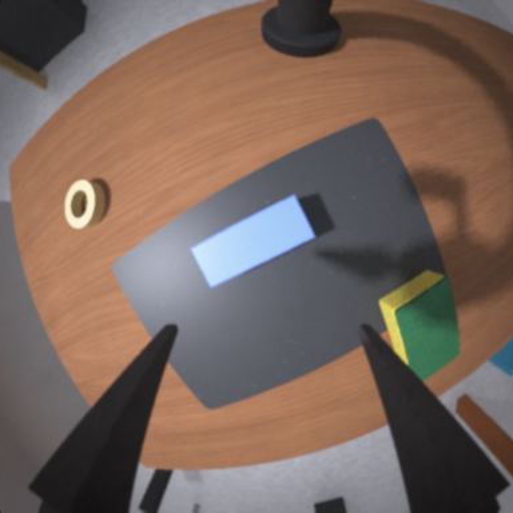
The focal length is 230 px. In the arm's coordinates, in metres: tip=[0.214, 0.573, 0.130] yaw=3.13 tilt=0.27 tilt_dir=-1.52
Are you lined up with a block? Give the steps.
Block: at (253, 241)
Spot straight below the gripper: (270, 273)
Error right in the image ~ -0.012 m
Error up in the image ~ 0.032 m
Image right, in the arm's axes = (cos(yaw), sin(yaw)) = (cos(3.13), sin(3.13)) = (-1.000, 0.012)
Image up, in the arm's axes = (-sin(yaw), cos(yaw)) = (-0.012, -1.000)
Move = error right * image right + error up * image up = -0.012 * (-1.000, 0.012) + 0.032 * (-0.012, -1.000) = (0.012, -0.032) m
New position = tip + move = (0.214, 0.573) + (0.012, -0.032) = (0.226, 0.541) m
Length of the move = sqrt(0.012**2 + (-0.032)**2) = 0.034 m
Lined up (within 0.02 m)? 0.034 >= 0.02, so no
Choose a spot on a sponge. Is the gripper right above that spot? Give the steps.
Sponge: at (424, 323)
Spot straight below the gripper: (270, 273)
Error right in the image ~ 0.145 m
Error up in the image ~ -0.043 m
Image right, in the arm's axes = (cos(yaw), sin(yaw)) = (cos(3.13), sin(3.13)) = (-1.000, 0.012)
Image up, in the arm's axes = (-sin(yaw), cos(yaw)) = (-0.012, -1.000)
Move = error right * image right + error up * image up = 0.145 * (-1.000, 0.012) + (-0.043) * (-0.012, -1.000) = (-0.144, 0.045) m
New position = tip + move = (0.214, 0.573) + (-0.144, 0.045) = (0.070, 0.618) m
Length of the move = sqrt((-0.144)**2 + 0.045**2) = 0.151 m
Lined up (within 0.02 m)? 0.151 >= 0.02, so no
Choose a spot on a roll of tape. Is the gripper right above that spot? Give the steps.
Roll of tape: at (76, 205)
Spot straight below the gripper: (270, 273)
Error right in the image ~ -0.225 m
Error up in the image ~ 0.076 m
Image right, in the arm's axes = (cos(yaw), sin(yaw)) = (cos(3.13), sin(3.13)) = (-1.000, 0.012)
Image up, in the arm's axes = (-sin(yaw), cos(yaw)) = (-0.012, -1.000)
Move = error right * image right + error up * image up = -0.225 * (-1.000, 0.012) + 0.076 * (-0.012, -1.000) = (0.224, -0.079) m
New position = tip + move = (0.214, 0.573) + (0.224, -0.079) = (0.438, 0.494) m
Length of the move = sqrt(0.224**2 + (-0.079)**2) = 0.238 m
Lined up (within 0.02 m)? 0.238 >= 0.02, so no
